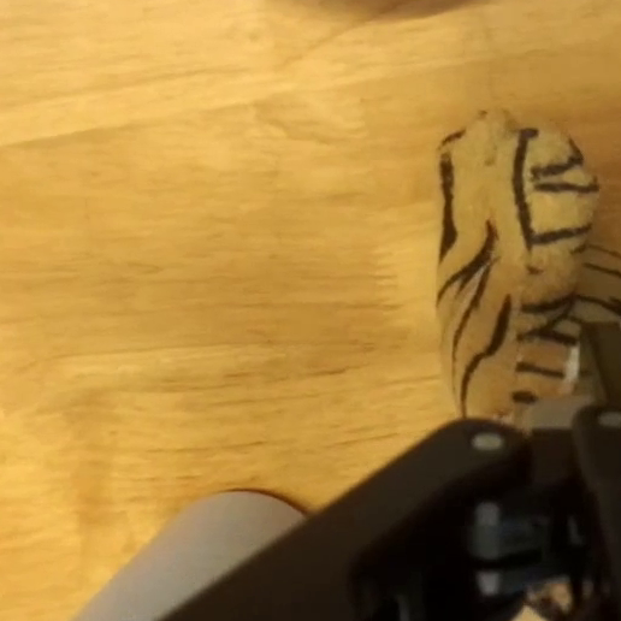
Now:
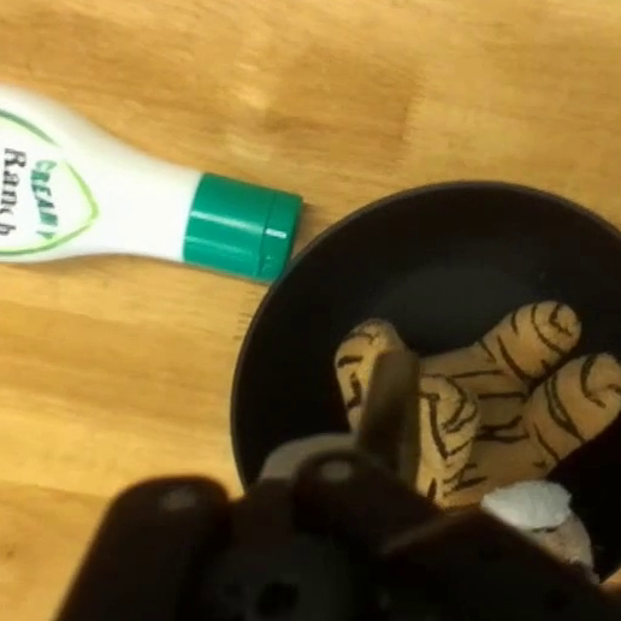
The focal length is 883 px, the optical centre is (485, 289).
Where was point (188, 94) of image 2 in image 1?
out of view
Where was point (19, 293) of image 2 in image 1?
[441, 49]
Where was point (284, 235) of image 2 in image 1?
out of view
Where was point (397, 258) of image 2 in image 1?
out of view
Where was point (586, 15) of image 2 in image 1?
out of view
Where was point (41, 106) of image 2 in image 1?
out of view
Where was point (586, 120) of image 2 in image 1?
out of view
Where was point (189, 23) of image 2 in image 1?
out of view
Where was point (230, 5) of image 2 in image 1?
out of view
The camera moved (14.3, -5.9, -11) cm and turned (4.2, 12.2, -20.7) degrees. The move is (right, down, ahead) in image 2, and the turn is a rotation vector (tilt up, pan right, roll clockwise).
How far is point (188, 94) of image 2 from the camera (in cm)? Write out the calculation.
Match in image 1: out of view, so can't triangulate
Estimated depth ≈ 34.5 cm
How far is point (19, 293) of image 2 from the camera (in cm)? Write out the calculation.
Match in image 1: (441, 49)
Lens distortion: small
With the camera's turn undone = (441, 49) rotated by (-4.2, -12.2, 20.7) degrees = (332, 78)
Disparity in x = 332 − 19 = 313 px
Pixels from centre = 332 − 485 = -153 px
Depth = (focal length × move right − pixels from centre × move ahead) / disparity = (883 × 14.3 − (-153) × (-11)) / 313 = (12626.9 − 1683) / 313 = 10943.9 / 313 = 35.0 cm
